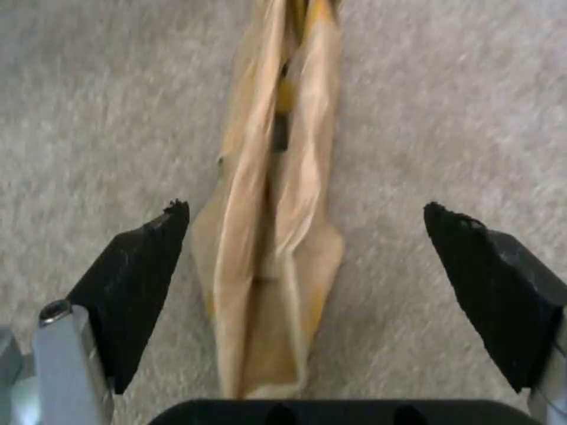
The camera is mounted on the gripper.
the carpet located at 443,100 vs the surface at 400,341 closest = The surface at 400,341
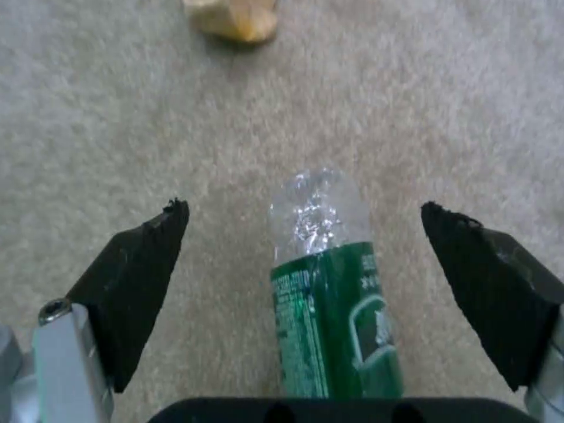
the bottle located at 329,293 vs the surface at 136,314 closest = The surface at 136,314
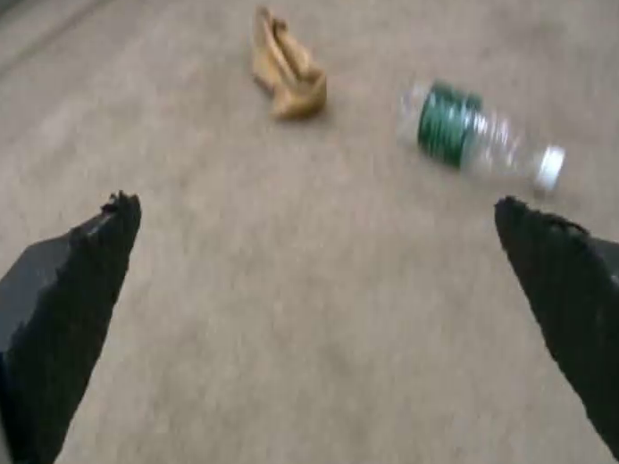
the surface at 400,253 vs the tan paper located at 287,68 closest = The surface at 400,253
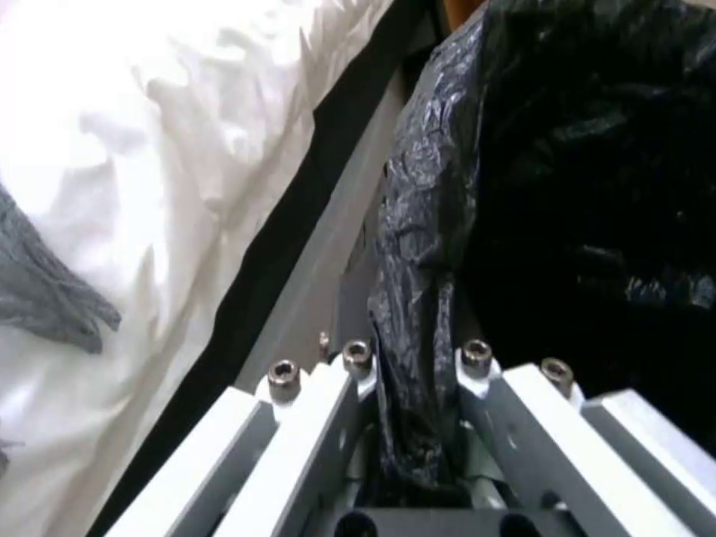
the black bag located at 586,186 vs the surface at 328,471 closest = The surface at 328,471
